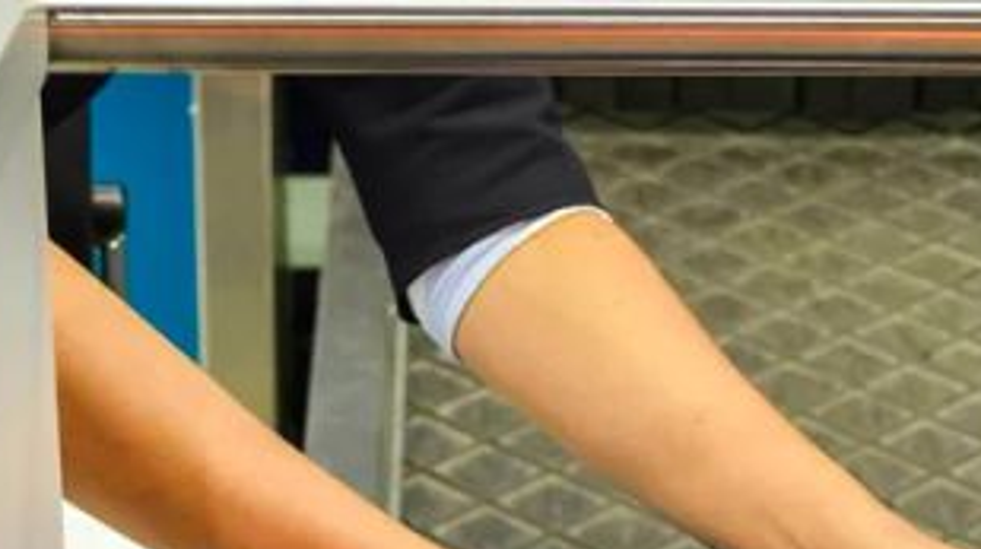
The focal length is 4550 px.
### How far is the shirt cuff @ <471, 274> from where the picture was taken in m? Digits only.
2.08

